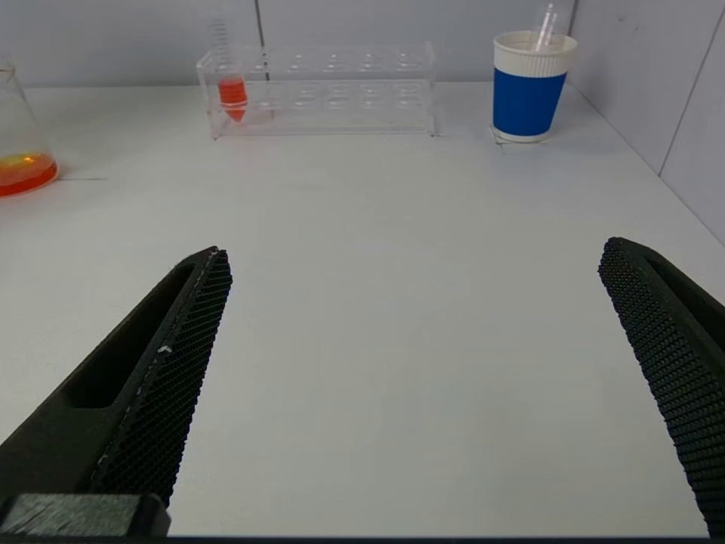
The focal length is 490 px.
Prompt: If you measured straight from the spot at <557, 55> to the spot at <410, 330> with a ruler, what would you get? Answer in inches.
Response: about 12.0 inches

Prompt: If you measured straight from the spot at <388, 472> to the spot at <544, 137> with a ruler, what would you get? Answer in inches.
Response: about 15.9 inches

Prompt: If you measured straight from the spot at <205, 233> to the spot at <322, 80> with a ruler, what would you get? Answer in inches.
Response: about 14.0 inches

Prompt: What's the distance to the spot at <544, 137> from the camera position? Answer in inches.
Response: about 19.9 inches

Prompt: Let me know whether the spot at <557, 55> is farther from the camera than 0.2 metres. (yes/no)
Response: yes

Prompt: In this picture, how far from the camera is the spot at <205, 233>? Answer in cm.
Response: about 38.5 centimetres

